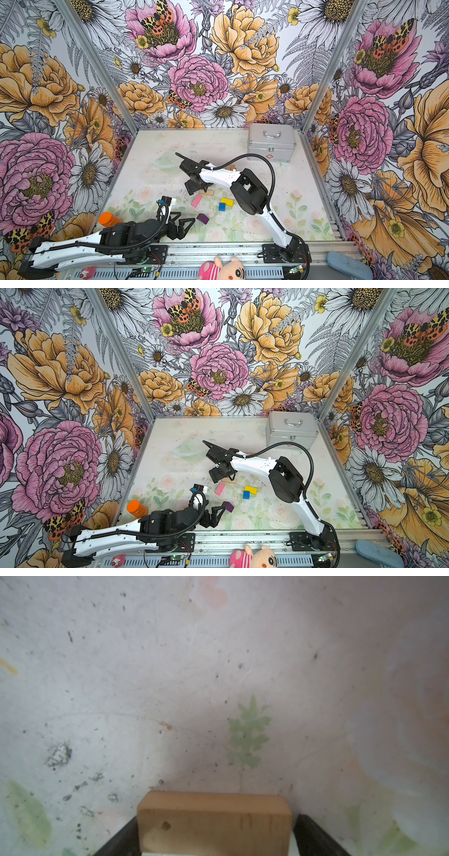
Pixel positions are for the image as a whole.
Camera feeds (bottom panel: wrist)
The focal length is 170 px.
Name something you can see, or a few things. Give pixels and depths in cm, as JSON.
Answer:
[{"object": "plain tan wood block", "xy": [214, 823], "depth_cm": 8.1}]

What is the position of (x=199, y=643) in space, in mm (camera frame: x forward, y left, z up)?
(87, 12, 33)

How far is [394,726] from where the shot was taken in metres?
0.09

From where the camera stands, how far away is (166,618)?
86 mm

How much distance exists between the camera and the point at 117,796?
99 millimetres

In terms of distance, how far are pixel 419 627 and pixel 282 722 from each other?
72 millimetres

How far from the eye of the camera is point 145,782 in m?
0.10

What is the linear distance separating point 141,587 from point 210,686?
5.4cm

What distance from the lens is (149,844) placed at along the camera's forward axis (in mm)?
83

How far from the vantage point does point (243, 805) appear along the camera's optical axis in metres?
0.09

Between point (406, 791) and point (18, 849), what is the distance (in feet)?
0.79

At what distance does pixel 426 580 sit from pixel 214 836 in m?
0.14

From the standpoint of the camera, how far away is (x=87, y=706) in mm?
92

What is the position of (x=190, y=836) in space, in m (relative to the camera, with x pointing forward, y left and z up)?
(0.082, 0.017, -0.056)

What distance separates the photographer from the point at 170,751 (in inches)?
3.71
